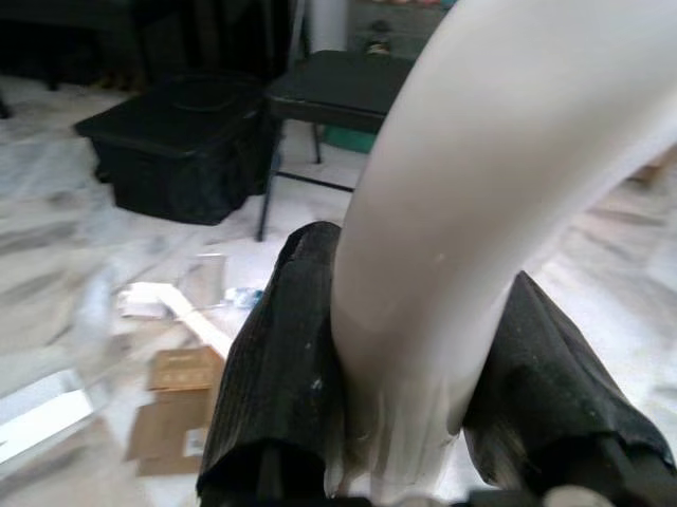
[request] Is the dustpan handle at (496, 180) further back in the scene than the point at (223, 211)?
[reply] no
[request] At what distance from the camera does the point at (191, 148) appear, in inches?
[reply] 38 in
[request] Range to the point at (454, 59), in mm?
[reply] 69 mm
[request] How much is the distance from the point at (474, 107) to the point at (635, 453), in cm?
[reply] 6 cm
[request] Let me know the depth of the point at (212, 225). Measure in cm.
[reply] 112 cm
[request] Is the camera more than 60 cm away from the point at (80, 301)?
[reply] yes
